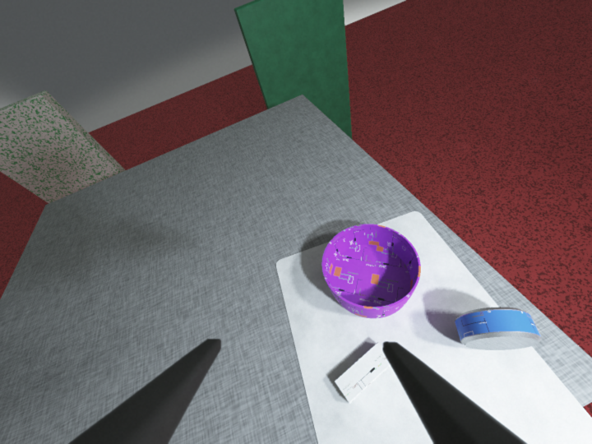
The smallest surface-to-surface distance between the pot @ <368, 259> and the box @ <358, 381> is 3.7 cm.
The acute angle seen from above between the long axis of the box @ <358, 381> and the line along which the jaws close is 35 deg.
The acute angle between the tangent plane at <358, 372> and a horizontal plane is 0 deg.
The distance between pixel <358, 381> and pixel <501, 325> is 19.6 cm.
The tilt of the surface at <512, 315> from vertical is 80 deg.
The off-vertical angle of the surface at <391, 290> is 90 deg.
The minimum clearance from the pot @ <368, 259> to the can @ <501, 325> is 6.1 cm.
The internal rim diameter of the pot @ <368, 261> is 15.0 cm.
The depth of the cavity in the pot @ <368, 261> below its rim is 5.9 cm.
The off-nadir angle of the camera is 40 deg.
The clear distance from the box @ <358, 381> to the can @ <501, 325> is 9.3 cm.
